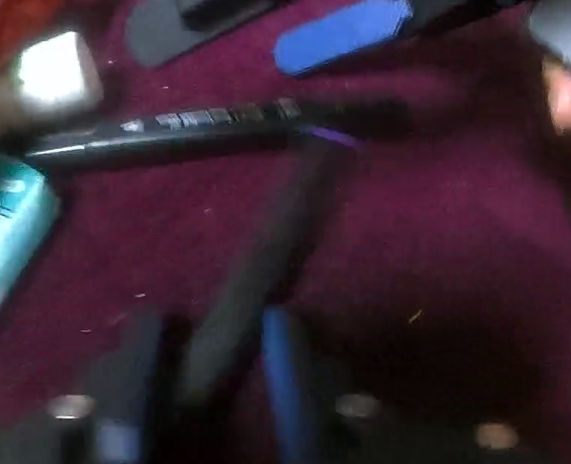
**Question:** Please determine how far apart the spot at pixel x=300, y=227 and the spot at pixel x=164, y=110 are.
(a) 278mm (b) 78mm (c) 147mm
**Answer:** b

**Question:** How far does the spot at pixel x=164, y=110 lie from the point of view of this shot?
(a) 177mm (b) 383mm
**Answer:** a

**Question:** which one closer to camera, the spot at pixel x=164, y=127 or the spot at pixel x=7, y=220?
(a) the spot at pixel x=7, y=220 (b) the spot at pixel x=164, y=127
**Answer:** a

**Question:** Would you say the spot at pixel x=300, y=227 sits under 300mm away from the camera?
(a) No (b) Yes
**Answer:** b

